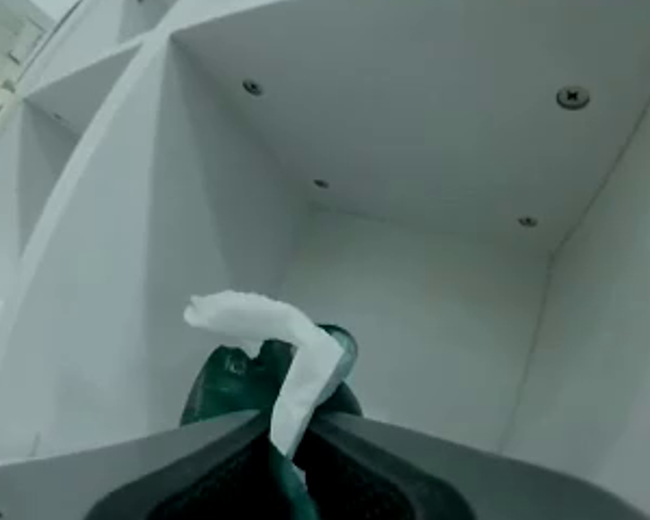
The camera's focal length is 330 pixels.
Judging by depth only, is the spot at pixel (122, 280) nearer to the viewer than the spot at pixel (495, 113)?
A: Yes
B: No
B
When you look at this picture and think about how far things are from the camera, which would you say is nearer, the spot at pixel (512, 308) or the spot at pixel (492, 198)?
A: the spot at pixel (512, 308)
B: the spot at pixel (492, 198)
B
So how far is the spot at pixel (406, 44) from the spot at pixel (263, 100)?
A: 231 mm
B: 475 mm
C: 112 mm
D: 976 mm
C
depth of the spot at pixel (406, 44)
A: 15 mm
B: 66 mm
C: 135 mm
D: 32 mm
C
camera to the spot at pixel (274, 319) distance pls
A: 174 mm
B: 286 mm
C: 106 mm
C
